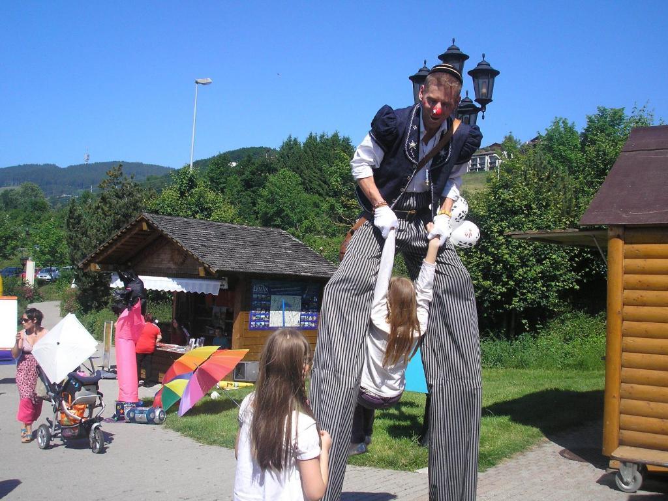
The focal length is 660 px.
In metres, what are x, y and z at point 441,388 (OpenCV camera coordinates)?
(0.51, 0.65, 3.08)

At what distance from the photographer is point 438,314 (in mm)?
3066

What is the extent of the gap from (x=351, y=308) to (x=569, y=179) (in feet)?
65.4

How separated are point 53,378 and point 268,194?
38.9 meters

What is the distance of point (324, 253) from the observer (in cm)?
2281

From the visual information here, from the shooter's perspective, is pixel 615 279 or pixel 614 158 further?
pixel 614 158

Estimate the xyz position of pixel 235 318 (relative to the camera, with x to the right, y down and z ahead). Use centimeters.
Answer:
(-196, 135, 1305)

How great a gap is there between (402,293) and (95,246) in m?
22.8

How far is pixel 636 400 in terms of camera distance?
5.95m

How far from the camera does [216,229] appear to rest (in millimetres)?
14500

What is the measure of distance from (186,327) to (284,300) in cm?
352

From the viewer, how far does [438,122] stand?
3018mm

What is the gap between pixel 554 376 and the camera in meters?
13.7

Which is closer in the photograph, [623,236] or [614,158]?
[623,236]

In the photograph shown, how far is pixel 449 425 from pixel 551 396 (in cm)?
797

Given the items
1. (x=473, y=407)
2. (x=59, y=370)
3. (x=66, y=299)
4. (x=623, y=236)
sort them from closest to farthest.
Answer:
(x=473, y=407) → (x=623, y=236) → (x=59, y=370) → (x=66, y=299)

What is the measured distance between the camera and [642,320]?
19.6ft

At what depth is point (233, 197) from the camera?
55000 millimetres

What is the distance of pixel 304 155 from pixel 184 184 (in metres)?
38.5

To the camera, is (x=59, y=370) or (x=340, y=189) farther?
(x=340, y=189)

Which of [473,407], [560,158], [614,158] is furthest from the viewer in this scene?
[560,158]

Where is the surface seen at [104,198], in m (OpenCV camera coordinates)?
(-8.59, -1.94, 24.56)

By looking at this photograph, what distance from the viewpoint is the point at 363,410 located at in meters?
3.80
